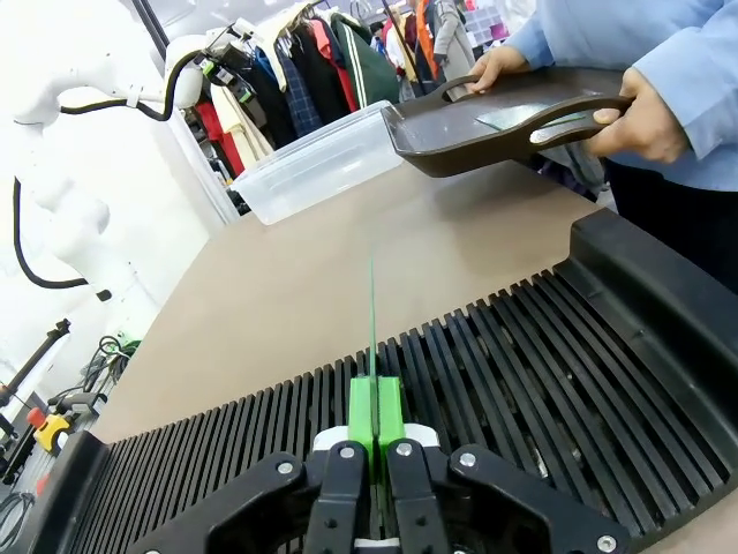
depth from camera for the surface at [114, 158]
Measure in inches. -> 65.8 in
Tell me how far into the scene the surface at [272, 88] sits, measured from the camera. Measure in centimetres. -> 175.3 cm
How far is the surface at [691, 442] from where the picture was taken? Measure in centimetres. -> 11.8 cm
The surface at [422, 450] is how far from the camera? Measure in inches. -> 4.1 in
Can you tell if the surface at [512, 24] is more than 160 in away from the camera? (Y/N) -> N
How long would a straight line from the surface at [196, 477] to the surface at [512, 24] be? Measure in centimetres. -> 243.4 cm
